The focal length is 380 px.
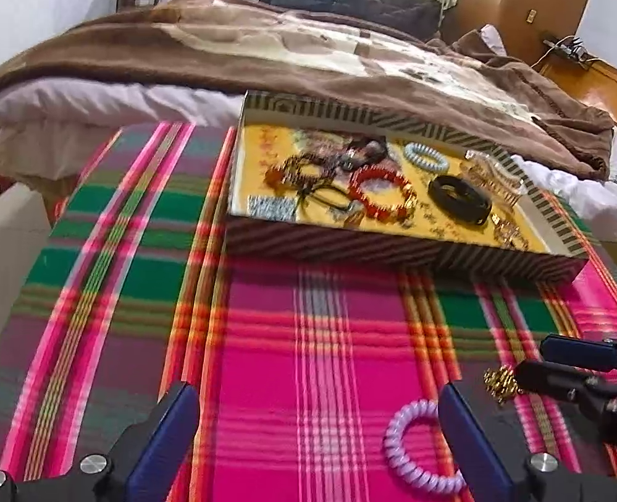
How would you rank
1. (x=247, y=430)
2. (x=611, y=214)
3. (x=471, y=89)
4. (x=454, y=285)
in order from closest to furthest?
1. (x=247, y=430)
2. (x=454, y=285)
3. (x=611, y=214)
4. (x=471, y=89)

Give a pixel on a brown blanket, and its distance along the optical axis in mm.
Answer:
(263, 55), 802 mm

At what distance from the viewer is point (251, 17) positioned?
3.412 ft

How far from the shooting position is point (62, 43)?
0.536 meters

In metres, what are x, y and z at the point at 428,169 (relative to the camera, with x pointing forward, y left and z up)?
(0.396, -0.130, 0.091)

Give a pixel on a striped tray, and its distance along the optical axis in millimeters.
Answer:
[387, 253], 257 millimeters

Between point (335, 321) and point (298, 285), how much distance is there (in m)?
0.034

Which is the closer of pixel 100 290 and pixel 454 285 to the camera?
pixel 100 290

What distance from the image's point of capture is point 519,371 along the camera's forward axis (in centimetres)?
18.4

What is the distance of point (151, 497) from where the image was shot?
70mm

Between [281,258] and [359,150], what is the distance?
19.5cm

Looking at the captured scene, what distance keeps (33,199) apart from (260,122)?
1.044 metres

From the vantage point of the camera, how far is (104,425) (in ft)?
0.483

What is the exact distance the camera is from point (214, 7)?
92.4 cm

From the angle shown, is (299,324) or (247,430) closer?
(247,430)

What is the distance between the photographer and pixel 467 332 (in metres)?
0.237

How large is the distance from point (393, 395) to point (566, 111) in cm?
150.0

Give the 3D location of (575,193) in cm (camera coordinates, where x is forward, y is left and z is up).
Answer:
(68.7, -58.9, 14.1)

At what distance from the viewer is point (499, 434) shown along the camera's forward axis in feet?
0.259

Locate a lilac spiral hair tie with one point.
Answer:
[409, 447]
